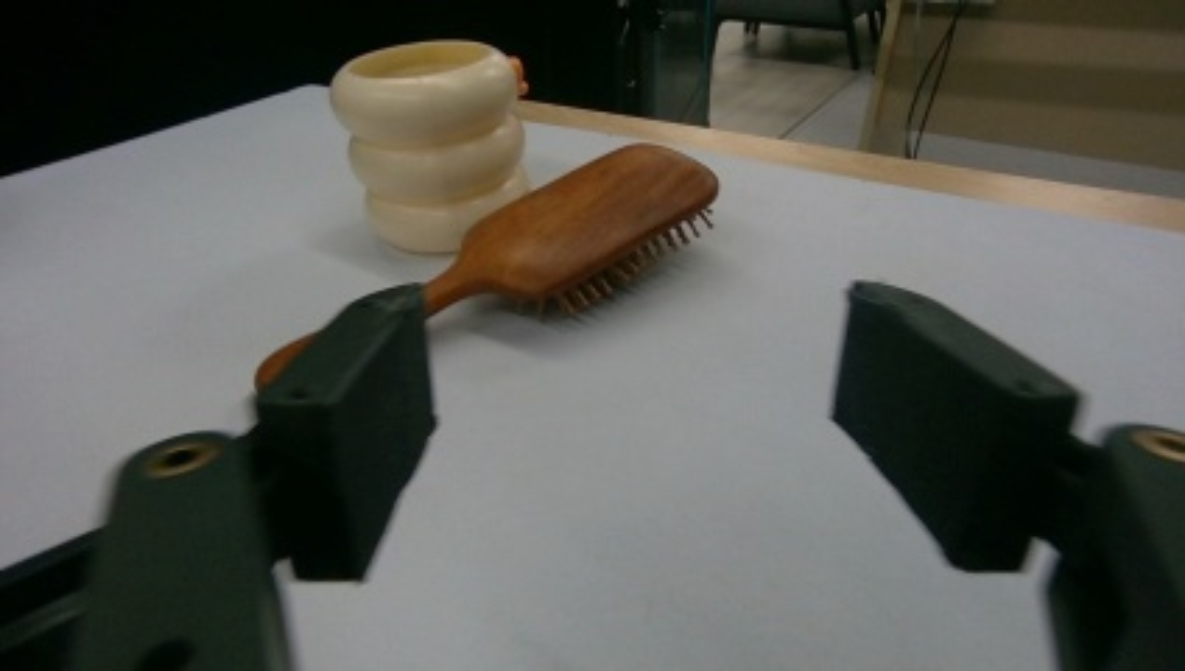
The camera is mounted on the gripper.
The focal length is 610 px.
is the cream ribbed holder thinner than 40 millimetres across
No
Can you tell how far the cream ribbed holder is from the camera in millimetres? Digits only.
303
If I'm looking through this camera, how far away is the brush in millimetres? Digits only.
283
